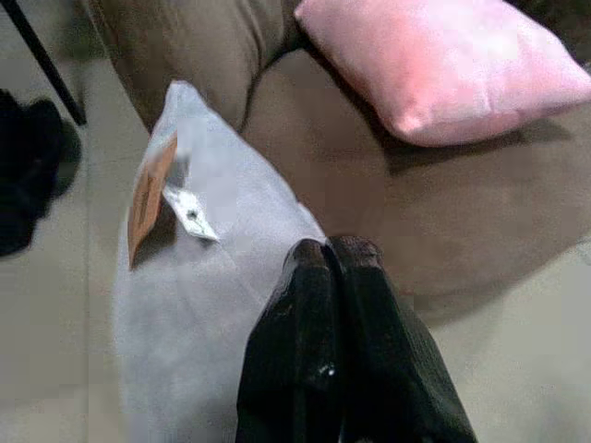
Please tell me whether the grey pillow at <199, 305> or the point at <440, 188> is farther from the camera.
The point at <440, 188> is further away.
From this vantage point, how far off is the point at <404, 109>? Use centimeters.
It's 40.5 cm away.
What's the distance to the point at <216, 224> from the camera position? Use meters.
Somewhere near 0.144 m.
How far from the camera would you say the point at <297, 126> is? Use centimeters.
56.6 cm, roughly.
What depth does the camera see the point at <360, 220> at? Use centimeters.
47.6 cm or so.
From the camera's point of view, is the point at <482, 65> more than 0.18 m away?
yep
